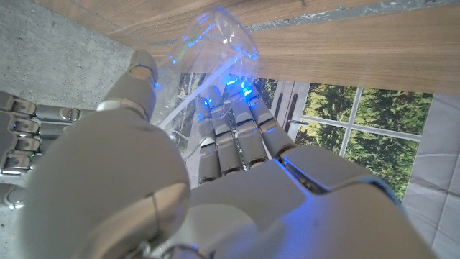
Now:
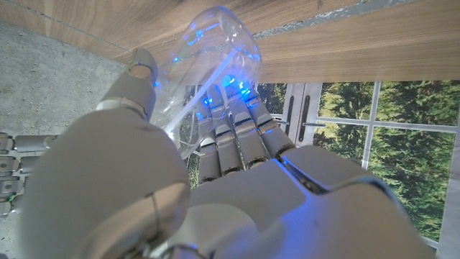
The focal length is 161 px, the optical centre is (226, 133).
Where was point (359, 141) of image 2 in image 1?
[337, 141]
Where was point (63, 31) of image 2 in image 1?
out of view
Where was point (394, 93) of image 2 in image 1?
[372, 100]
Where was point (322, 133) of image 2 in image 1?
[305, 131]
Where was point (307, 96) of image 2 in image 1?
[295, 94]
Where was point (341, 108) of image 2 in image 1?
[325, 109]
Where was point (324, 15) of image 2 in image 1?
[308, 16]
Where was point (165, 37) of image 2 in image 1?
[159, 19]
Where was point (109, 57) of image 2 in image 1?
[102, 33]
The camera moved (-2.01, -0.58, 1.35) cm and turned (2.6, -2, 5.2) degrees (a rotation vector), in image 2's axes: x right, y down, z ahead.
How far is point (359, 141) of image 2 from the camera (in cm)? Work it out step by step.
In image 1: (337, 141)
Lens distortion: small
Corrected for the turn = (337, 141) rotated by (-2.6, 2, -5.2) degrees = (346, 138)
Shift in x = 346 - 359 = -13 px
Pixels from centre = 346 - 226 = 120 px
Depth = (focal length · move right - pixels from centre · move ahead) / shift = (161 · (-2.01) - 120 · 1.35) / (-13) = (-323.61 - 162) / (-13) = -485.61 / (-13) = 37.4 cm
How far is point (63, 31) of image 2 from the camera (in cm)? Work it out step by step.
In image 1: out of view, so can't triangulate
Depth by eye ≈ 45.1 cm
